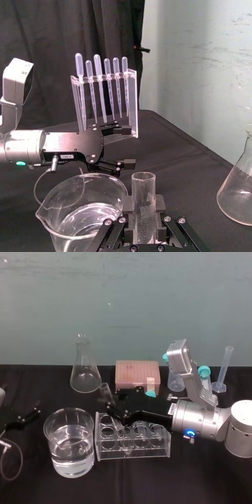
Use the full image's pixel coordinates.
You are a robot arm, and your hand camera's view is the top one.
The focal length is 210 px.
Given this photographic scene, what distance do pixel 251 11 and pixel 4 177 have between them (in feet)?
2.72

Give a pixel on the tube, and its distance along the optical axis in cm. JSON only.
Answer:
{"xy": [143, 202], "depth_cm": 14.7}

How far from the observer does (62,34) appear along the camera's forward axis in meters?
1.02

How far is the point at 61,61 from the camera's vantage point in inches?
42.37

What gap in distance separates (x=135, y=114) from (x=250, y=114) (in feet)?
1.34

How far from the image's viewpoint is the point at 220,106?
0.82 m

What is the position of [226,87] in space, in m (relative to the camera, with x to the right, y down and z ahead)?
(0.381, -0.146, 0.772)

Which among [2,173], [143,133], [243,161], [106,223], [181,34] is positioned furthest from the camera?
[181,34]

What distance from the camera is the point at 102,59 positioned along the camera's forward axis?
36.54 inches

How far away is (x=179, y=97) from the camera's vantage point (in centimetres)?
109.9

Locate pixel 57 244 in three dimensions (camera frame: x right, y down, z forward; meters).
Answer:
(-0.067, 0.116, 0.201)

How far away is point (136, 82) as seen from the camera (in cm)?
53.8

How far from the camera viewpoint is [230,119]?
0.78 m

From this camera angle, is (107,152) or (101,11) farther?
(101,11)

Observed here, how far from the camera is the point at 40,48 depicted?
1033 millimetres

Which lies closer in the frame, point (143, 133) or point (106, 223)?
point (106, 223)

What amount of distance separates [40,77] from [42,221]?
102.0 centimetres

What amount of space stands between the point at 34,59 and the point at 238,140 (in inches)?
39.75

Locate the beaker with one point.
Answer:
[44,215]
